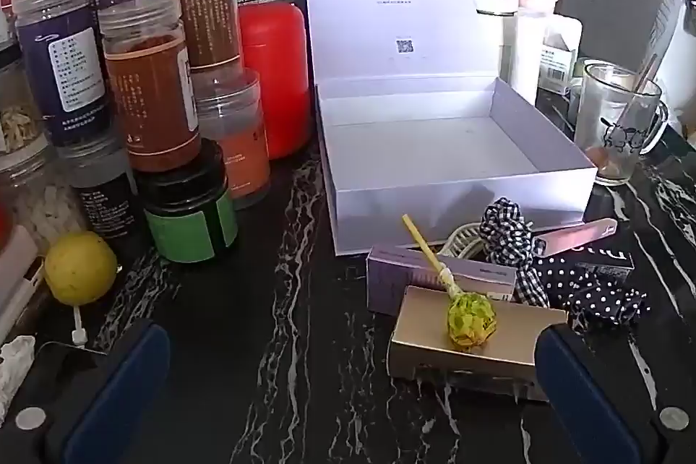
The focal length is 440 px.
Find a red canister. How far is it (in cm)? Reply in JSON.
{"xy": [278, 80], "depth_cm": 41.9}
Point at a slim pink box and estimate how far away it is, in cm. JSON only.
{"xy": [582, 235], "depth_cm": 30.2}
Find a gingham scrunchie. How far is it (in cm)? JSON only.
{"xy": [509, 232], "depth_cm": 27.8}
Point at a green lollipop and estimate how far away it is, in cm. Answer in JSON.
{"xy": [470, 324], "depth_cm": 20.8}
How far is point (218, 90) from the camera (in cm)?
34.2
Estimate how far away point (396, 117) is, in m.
0.524
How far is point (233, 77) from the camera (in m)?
0.358
